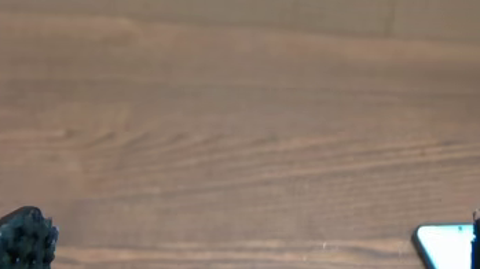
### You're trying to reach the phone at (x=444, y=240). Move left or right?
Right

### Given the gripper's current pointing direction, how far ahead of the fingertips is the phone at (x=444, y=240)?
16.5 cm

